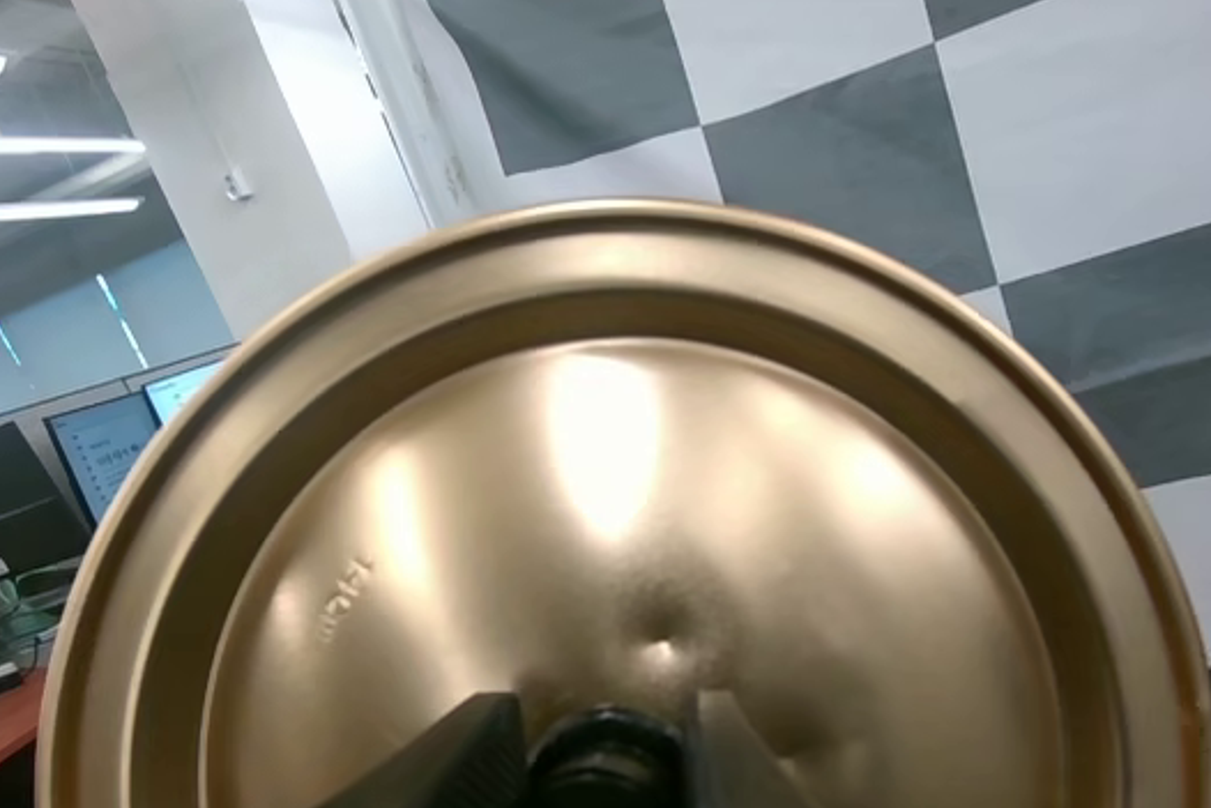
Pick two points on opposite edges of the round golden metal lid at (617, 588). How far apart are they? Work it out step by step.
Actual size ≈ 17.7 cm
Edge pixels: (105, 524), (1202, 663)
Size in the image = √((1202 - 105)² + (663 - 524)²) = 1106 px
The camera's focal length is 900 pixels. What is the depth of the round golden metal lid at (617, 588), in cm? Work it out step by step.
Distance from the camera = focal length · actual size / size in the image = 900 · 17.7 / 1106 = 14.4 cm
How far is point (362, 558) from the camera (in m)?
0.149
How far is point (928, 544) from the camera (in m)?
0.145
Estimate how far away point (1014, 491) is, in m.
0.142
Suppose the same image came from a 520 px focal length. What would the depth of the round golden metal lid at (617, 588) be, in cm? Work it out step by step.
Distance from the camera = focal length · actual size / size in the image = 520 · 17.7 / 1106 = 8.3 cm
